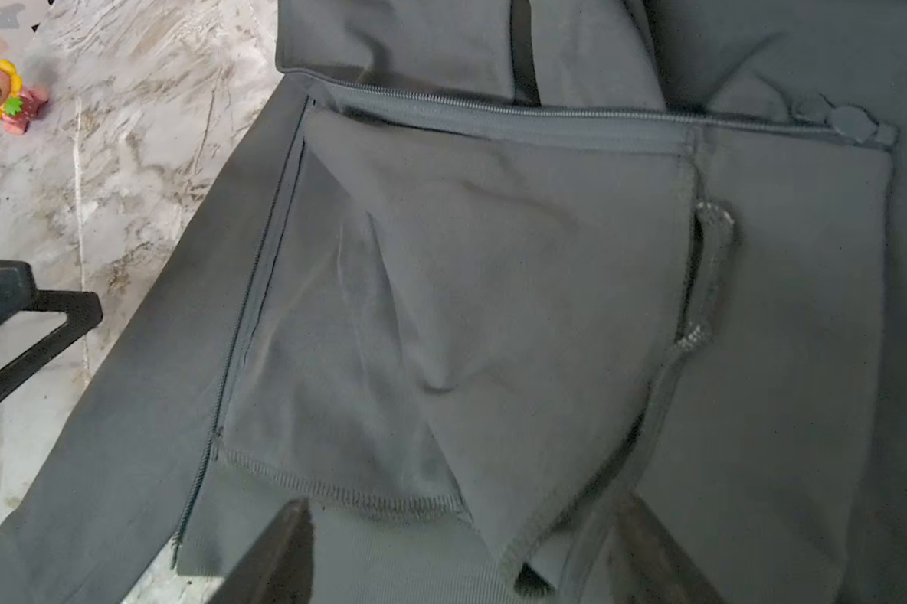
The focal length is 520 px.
- Could you estimate how far the zipper slider at (849, 122) is from the fingertips of the gripper? In centimetres, please. Tell me briefly.
- Measured at the fingertips, my distance to the zipper slider at (849, 122) is 19.2 cm.
